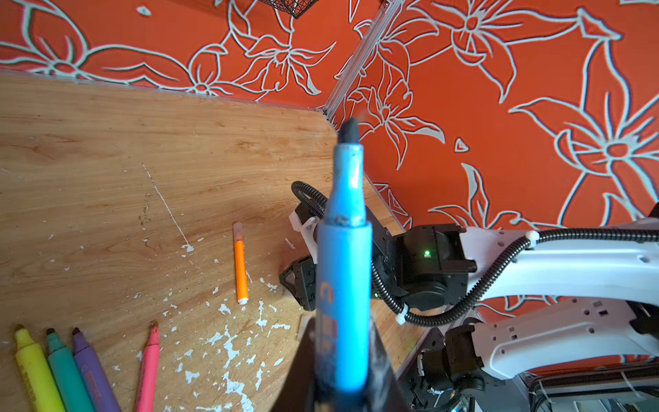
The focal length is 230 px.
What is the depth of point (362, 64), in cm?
80.7
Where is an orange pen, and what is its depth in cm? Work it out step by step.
Position in the image: (239, 246)
Opposite edges: (237, 222), (243, 304)
Size in the image = sqrt((243 - 237)^2 + (304 - 222)^2) = 82 px
Real size: about 13.6 cm
Depth = focal length * real size / size in the image = 230 * 13.6 / 82 = 38.1 cm
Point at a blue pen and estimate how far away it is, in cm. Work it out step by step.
Position in the image: (344, 226)
Opposite edges: (318, 260), (370, 261)
Size in the image = sqrt((370 - 318)^2 + (261 - 260)^2) = 52 px
Real size: about 1.3 cm
Depth = focal length * real size / size in the image = 230 * 1.3 / 52 = 5.8 cm
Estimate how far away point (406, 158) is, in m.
0.757
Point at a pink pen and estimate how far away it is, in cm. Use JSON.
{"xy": [152, 349], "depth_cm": 27.3}
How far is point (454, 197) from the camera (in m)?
0.680
